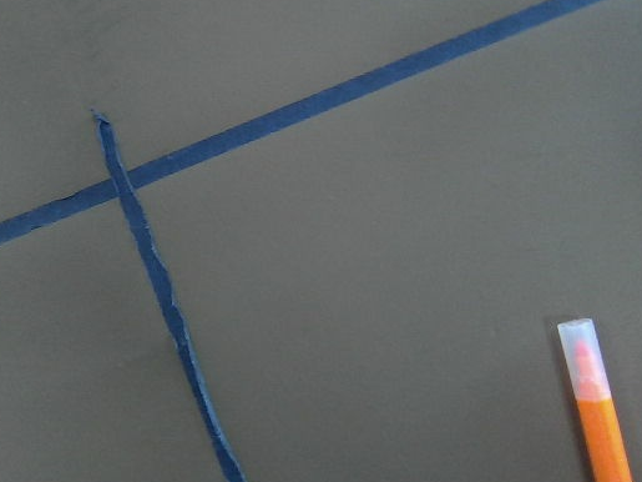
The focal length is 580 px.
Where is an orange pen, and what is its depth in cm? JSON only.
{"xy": [577, 335], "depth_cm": 27.6}
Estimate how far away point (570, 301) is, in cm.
28.0
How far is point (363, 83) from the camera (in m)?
0.28
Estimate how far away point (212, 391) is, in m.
0.28
